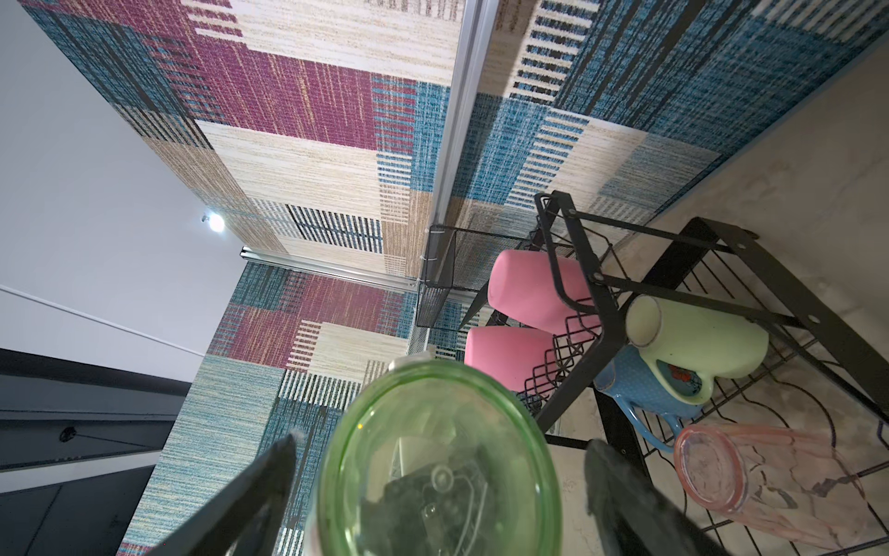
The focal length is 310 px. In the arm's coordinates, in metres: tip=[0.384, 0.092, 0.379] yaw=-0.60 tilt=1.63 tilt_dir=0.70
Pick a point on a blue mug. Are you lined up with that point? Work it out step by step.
Blue mug: pixel (635, 392)
Spot straight below the gripper: (441, 453)
Gap right in the image ≈ -0.080 m, after correcting for the viewing angle (in raw pixels, the point is right of the landing spot)
Gap up in the image ≈ 0.265 m
Image right, in the arm's axes = (cos(yaw), sin(yaw)) = (cos(-0.60), sin(-0.60)) = (0.825, -0.565)
Image up, in the arm's axes = (-sin(yaw), cos(yaw)) = (0.565, 0.825)
Move = gap right × image right + gap up × image up = -0.080 × (0.825, -0.565) + 0.265 × (0.565, 0.825) = (0.084, 0.264) m
Target = tip + move = (0.384, 0.092) + (0.084, 0.264) = (0.468, 0.356) m
Length of the move = √(0.084² + 0.264²) = 0.277 m
Lined up (within 0.02 m)? 0.277 ≥ 0.02, so no
